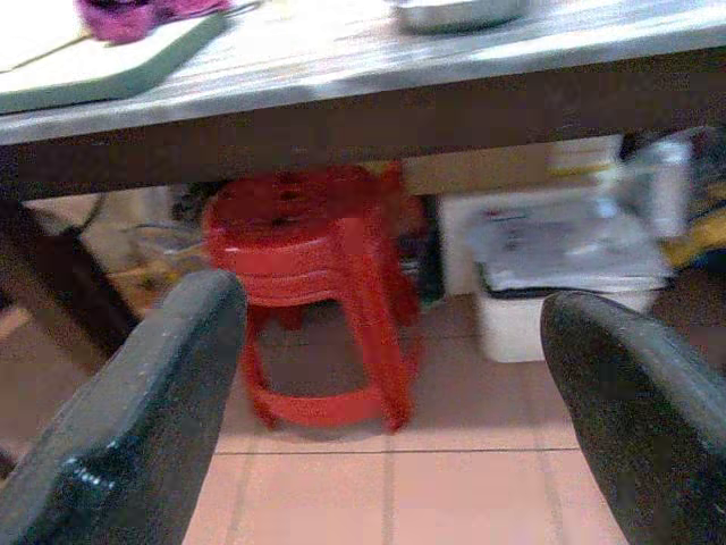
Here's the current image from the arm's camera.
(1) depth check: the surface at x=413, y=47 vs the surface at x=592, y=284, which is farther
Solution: surface at x=592, y=284
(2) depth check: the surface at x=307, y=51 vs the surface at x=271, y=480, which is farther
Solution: surface at x=271, y=480
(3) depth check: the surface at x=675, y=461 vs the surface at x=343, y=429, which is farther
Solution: surface at x=343, y=429
